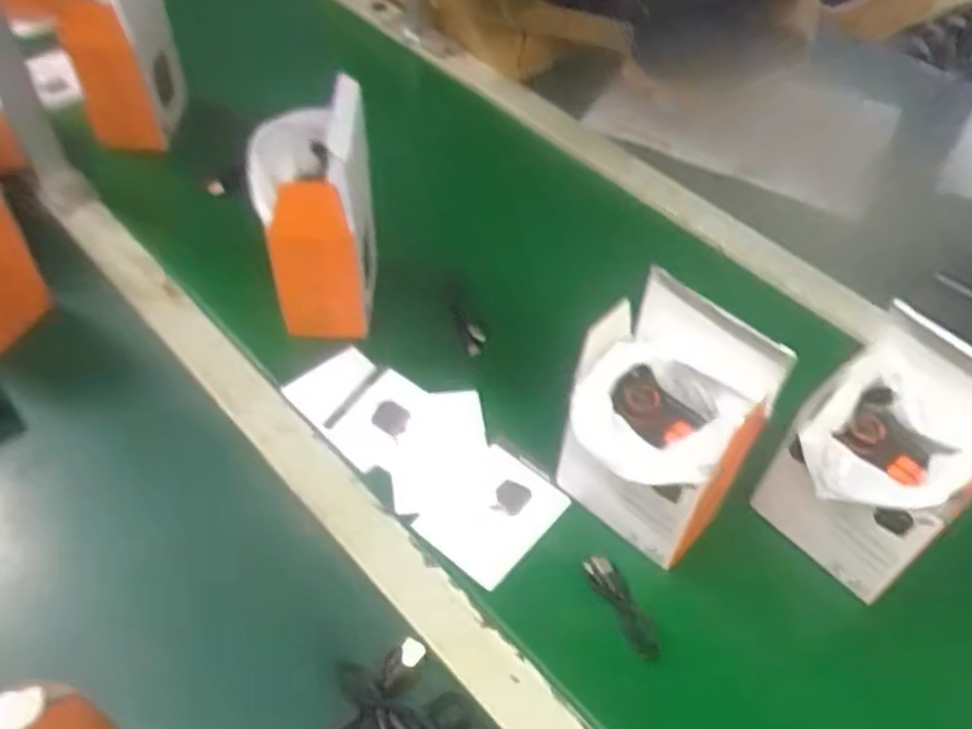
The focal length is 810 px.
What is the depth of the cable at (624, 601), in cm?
52.1
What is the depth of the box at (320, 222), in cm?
60.5
